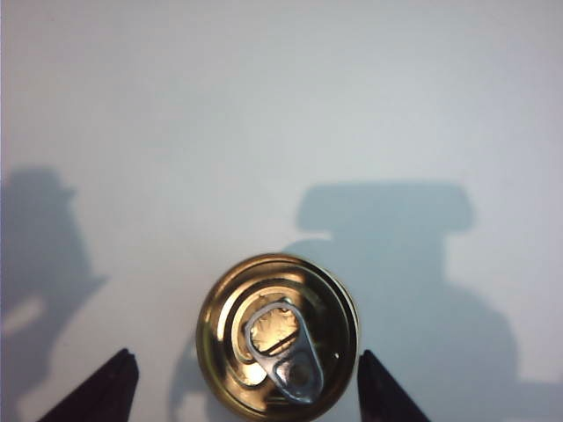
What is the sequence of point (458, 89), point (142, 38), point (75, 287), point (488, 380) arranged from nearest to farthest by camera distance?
point (488, 380) → point (458, 89) → point (75, 287) → point (142, 38)

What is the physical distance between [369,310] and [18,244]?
0.211 metres

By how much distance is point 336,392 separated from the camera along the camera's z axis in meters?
0.157

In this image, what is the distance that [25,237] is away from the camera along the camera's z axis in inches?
9.60

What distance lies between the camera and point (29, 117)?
0.855 feet

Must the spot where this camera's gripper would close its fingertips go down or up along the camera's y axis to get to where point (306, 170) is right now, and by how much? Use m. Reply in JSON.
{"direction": "up", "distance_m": 0.059}

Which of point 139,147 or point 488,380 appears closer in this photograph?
point 488,380

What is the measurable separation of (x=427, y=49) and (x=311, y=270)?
13.7cm

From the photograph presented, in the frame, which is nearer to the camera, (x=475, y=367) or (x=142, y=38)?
(x=475, y=367)

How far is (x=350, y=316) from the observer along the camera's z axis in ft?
0.534

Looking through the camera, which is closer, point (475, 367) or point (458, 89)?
point (475, 367)

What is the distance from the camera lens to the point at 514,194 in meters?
0.192

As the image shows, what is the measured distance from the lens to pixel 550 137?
0.194 m

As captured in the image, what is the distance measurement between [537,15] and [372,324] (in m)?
0.180

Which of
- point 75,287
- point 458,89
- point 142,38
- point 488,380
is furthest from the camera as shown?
point 142,38

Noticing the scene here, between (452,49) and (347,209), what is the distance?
3.98 inches

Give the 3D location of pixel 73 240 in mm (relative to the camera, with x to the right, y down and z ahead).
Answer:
(-125, 18, 237)

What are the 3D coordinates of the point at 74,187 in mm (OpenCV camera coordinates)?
(-128, -13, 243)

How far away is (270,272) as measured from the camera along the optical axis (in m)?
0.169

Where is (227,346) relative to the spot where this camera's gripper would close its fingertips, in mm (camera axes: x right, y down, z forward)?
(-15, 19, 69)

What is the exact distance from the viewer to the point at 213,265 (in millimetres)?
216

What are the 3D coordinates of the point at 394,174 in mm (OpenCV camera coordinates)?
(55, -18, 206)

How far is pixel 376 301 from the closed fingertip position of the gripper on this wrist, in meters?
0.113

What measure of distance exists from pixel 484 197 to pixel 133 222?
18.8 cm

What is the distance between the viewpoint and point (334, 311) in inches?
6.41

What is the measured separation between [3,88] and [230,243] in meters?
0.197

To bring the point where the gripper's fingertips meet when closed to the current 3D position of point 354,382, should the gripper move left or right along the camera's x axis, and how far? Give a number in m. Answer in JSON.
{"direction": "right", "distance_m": 0.041}
